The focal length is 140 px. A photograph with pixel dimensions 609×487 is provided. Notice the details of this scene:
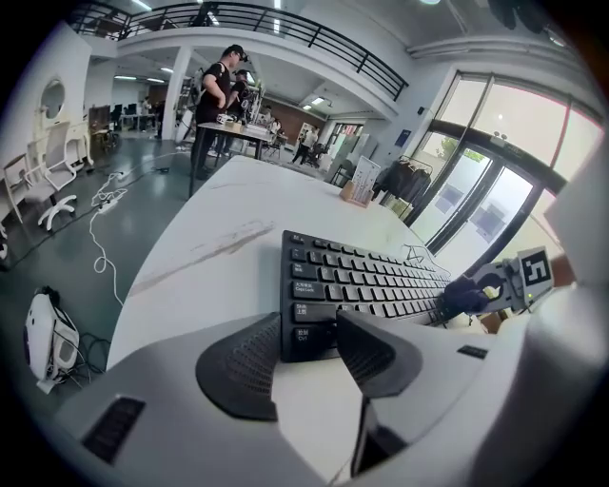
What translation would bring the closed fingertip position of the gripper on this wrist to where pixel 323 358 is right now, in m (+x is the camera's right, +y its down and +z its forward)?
(0.006, 0.039, -0.017)

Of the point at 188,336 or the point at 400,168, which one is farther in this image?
the point at 400,168

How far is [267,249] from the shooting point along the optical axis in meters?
0.162

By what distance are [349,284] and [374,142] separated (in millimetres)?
4598

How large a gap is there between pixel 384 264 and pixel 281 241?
13.1 cm

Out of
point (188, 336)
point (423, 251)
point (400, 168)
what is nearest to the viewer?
point (188, 336)

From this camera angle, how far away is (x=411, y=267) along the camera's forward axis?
18.2 cm

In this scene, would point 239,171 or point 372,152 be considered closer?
point 239,171

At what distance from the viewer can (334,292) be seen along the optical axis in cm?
11.6

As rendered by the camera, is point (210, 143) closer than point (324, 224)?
No

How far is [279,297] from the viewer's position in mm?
124

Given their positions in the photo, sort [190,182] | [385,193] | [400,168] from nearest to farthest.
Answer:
[190,182] < [400,168] < [385,193]

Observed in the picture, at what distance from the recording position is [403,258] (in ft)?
0.963

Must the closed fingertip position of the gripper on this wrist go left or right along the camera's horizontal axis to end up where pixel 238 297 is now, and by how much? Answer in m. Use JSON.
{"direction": "left", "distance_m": 0.064}

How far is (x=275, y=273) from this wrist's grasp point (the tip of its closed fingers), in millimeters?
54

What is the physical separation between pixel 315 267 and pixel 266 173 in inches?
12.60

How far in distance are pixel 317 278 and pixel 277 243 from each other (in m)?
0.076

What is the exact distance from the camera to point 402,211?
9.322 ft

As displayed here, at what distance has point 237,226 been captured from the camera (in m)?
0.169

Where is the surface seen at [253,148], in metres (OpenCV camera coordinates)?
(-1.445, -2.549, 3.476)

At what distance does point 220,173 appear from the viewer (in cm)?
25.6

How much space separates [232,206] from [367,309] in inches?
8.34

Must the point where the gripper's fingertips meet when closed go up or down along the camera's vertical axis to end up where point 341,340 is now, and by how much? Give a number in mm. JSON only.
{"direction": "down", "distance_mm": 22}

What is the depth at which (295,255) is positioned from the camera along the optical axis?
12.4cm

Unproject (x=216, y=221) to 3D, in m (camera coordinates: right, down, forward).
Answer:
(-0.111, -0.024, 0.161)

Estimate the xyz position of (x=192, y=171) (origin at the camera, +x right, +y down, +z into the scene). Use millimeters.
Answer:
(-1064, -648, 1072)

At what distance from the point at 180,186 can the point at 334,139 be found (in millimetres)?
5979
